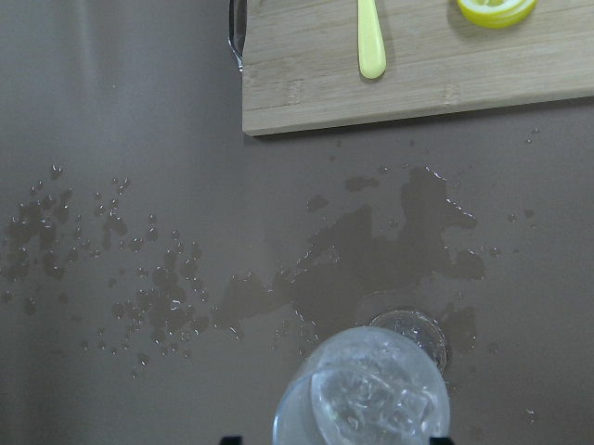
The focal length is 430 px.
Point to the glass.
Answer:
(363, 394)

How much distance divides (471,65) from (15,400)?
59.8 centimetres

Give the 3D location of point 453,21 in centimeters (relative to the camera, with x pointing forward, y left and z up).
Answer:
(34.6, -12.5, 16.1)

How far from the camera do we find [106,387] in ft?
1.50

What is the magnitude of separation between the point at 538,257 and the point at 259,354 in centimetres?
24.9

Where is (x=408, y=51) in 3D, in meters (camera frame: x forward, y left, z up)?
(0.356, -0.092, 0.141)

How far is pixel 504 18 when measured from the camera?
0.32 meters

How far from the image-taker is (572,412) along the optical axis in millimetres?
309

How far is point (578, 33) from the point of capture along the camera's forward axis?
314 millimetres

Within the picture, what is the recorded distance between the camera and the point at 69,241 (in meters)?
0.49

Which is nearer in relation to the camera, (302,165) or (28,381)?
(302,165)

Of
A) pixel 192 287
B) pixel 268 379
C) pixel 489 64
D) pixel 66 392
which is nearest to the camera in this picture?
pixel 489 64

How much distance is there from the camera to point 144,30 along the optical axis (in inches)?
18.84

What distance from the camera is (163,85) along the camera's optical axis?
1.517 ft

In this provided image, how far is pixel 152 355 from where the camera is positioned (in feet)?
1.44

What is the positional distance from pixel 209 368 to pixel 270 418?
76 millimetres

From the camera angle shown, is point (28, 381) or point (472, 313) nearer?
point (472, 313)

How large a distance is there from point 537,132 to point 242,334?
305 millimetres
